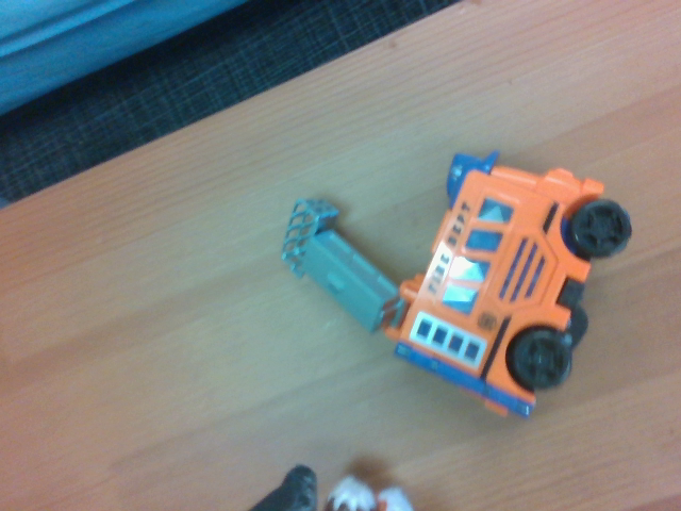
Of the spot at column 614, row 381 and the spot at column 163, row 243, the one with the larger depth is the spot at column 163, row 243.
The grey ladder seen at column 334, row 276 lies at roughly 258 millimeters from the camera.
From the viewpoint of this photo, the spot at column 69, row 101 is 840 millimeters away.
Relative to the camera, the spot at column 70, row 18 sits at a depth of 552 millimeters.
From the look of it, the spot at column 441, row 410 is 271 millimeters from the camera.
distance from the spot at column 614, row 381 to the grey ladder seen at column 334, row 276 is roughly 119 millimeters
The camera sees the spot at column 427, row 427 at a depth of 271 millimeters.
